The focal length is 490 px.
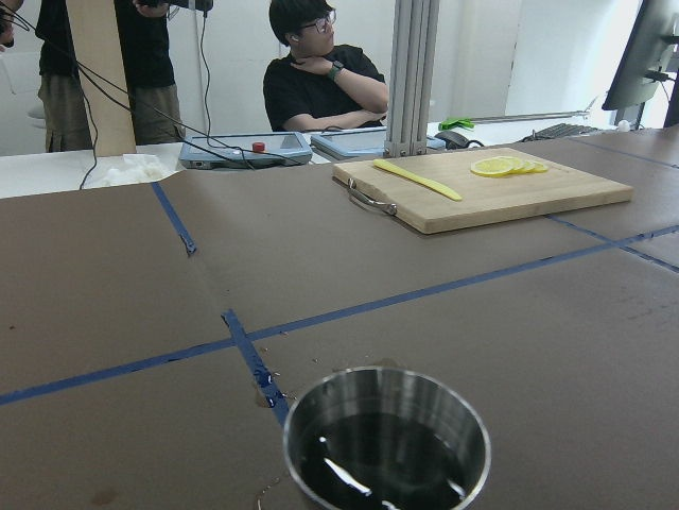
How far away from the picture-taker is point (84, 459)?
25.1 centimetres

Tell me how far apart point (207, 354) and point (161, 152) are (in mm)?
1009

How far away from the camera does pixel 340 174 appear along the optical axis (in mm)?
681

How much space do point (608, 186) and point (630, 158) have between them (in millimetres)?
281

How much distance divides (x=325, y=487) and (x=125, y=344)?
7.16 inches

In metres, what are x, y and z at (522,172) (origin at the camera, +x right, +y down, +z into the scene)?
(0.252, -0.118, 0.682)

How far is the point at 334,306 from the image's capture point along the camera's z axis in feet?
1.288

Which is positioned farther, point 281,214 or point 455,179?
point 455,179

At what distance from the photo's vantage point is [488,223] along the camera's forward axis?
0.554 m

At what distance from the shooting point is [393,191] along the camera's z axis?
1.961ft

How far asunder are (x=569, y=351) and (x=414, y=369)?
0.375ft

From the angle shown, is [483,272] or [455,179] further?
[455,179]

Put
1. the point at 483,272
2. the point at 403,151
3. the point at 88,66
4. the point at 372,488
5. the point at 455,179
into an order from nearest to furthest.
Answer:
the point at 372,488
the point at 483,272
the point at 455,179
the point at 403,151
the point at 88,66

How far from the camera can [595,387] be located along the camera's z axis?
1.021 ft

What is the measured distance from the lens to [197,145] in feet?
3.850

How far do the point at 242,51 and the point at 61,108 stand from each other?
1.273 meters

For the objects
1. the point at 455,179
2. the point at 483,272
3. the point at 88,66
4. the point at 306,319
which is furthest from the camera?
the point at 88,66

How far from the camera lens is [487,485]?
24.3cm

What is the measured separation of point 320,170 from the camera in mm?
739

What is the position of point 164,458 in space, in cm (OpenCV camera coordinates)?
(-9.0, 10.3, 25.3)

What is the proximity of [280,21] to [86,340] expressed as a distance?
1.683m

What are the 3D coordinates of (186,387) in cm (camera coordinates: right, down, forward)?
(-9.4, 7.9, 30.2)
